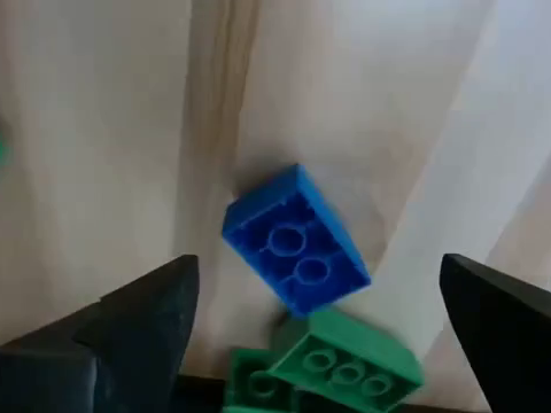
Depth to the green block at (341, 365), please. I need it in cm. Return JSON. Answer: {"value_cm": 17.1}
Of pixel (483, 248) and pixel (214, 333), which sits deeper in the scene? Return JSON. Answer: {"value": "pixel (214, 333)"}
Pixel (411, 357) — depth, in cm? Return JSON. Answer: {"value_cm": 18.6}
how about the blue block at (295, 239), is it farther than 20 cm from the camera
Return JSON. Answer: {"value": false}
please estimate depth for pixel (408, 329)
I need it in cm. Return JSON. Answer: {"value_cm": 18.9}
Depth-wise, which is further back, pixel (312, 228) or pixel (224, 207)? Return JSON. Answer: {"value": "pixel (224, 207)"}
